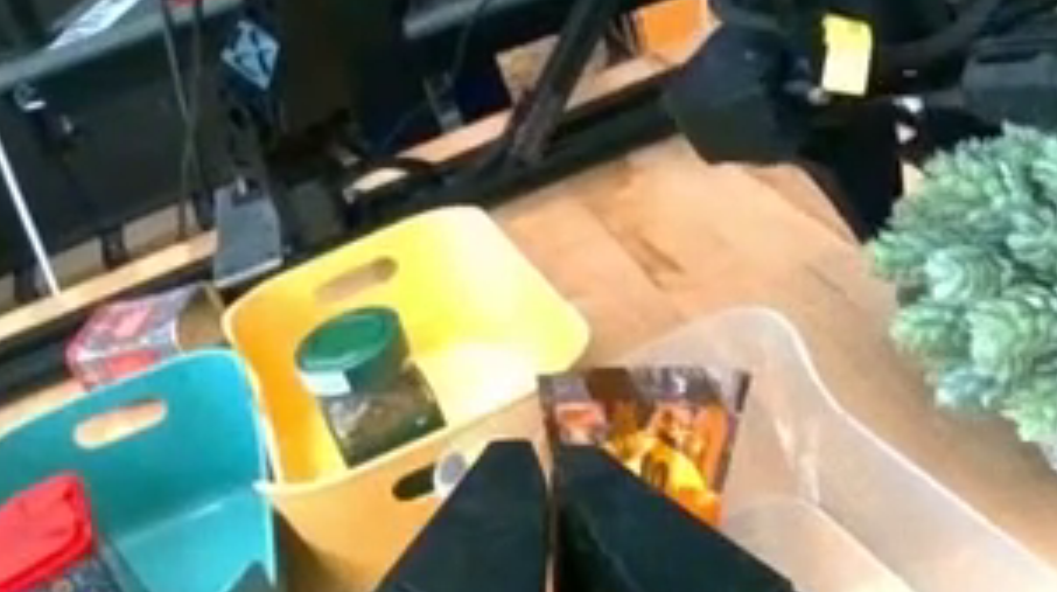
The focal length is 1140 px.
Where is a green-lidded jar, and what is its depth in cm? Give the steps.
Position in the image: (365, 380)
Endpoints: (335, 316), (394, 447)
Size in the image = sqrt((394 - 335)^2 + (447 - 316)^2) = 144 px
Real size: about 5.7 cm
Distance = focal length * real size / size in the image = 1140 * 5.7 / 144 = 45.1 cm
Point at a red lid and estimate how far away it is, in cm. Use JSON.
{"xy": [36, 534], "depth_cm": 44.4}
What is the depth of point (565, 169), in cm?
79.6
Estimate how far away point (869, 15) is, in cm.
39.9
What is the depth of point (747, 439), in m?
0.427
